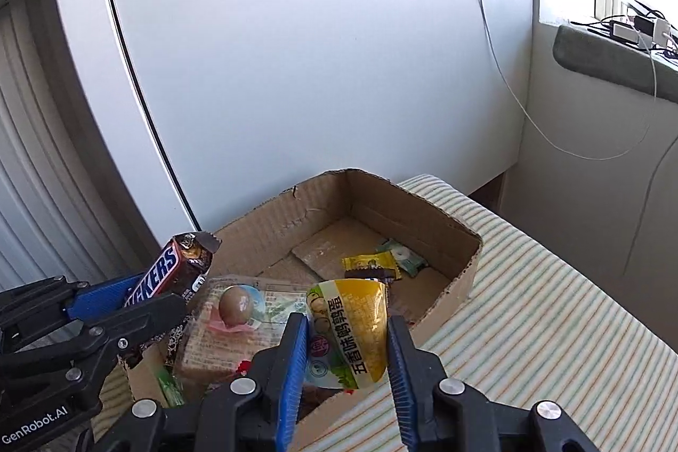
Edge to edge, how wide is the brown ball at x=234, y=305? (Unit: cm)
approx. 2.5 centimetres

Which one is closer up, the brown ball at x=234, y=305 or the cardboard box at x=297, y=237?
the brown ball

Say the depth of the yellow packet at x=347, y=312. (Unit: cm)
approx. 11.0 centimetres

